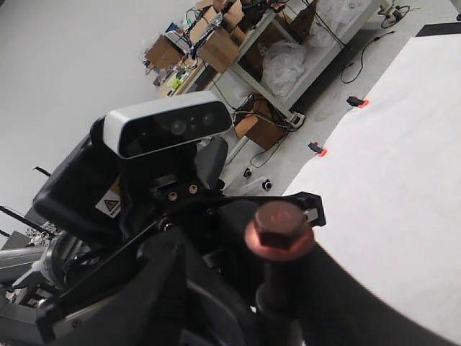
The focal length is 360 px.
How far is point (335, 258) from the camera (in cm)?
52.3
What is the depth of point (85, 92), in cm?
342.7
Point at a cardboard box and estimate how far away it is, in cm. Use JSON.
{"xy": [162, 55], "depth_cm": 315.2}
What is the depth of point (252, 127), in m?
2.365
